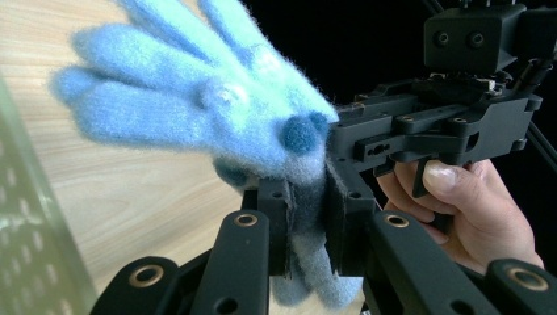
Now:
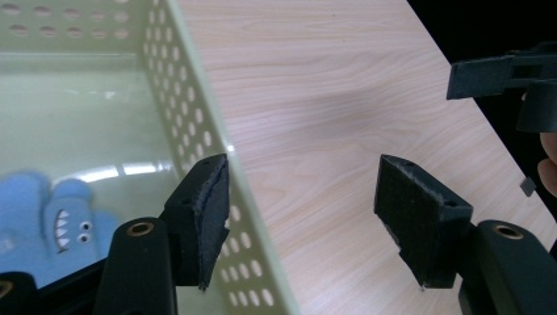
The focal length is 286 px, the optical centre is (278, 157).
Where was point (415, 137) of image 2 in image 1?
hidden
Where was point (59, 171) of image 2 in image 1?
out of view
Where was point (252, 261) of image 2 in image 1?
[48, 267]
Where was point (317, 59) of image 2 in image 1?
hidden
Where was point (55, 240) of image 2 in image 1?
out of view
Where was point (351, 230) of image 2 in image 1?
[210, 239]
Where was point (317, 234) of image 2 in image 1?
[169, 246]
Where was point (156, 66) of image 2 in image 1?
out of view
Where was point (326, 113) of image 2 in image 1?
hidden
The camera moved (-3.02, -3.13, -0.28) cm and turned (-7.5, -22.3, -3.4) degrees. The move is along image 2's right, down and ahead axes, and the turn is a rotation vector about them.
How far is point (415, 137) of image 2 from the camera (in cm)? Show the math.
In image 1: hidden, so can't triangulate
Depth by eye ≈ 37.9 cm
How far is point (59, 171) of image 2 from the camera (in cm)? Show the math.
In image 1: out of view, so can't triangulate
Depth by eye ≈ 18.2 cm
